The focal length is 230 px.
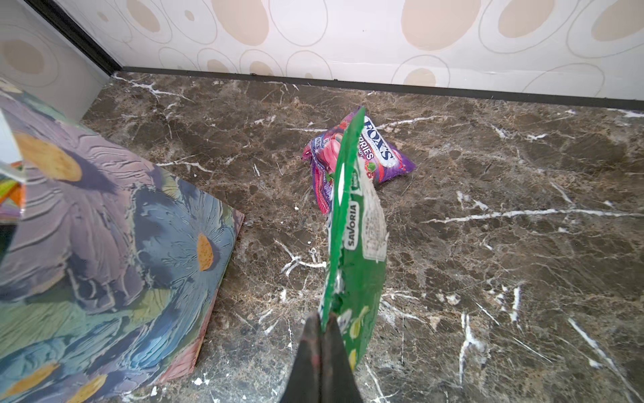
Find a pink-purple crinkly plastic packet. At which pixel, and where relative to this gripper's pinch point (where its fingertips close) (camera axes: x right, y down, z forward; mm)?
(329, 152), offset (12, -116, 239)

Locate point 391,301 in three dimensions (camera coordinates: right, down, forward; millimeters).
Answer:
(91, 124, 295)

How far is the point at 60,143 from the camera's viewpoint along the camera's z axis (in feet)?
0.44

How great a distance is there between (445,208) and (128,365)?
0.39 meters

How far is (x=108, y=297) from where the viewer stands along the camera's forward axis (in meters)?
0.14

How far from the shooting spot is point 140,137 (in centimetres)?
47.1

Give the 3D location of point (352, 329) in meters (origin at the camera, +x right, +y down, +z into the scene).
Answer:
(0.013, 0.054, 0.099)

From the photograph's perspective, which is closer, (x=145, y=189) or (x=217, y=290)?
(x=145, y=189)

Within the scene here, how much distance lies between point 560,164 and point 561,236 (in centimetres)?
10.4

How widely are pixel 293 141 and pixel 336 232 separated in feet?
1.11

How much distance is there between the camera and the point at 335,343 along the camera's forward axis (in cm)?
7.6

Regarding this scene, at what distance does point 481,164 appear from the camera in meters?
0.34

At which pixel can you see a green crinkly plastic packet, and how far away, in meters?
(351, 244), 0.099 meters

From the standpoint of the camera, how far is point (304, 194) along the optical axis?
0.37 m

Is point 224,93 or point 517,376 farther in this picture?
point 224,93

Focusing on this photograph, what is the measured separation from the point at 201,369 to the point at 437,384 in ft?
0.98

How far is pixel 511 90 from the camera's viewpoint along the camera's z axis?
1.302ft

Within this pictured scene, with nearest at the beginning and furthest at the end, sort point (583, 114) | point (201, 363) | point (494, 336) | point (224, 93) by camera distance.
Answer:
point (494, 336)
point (201, 363)
point (583, 114)
point (224, 93)

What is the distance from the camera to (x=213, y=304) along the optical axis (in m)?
0.31
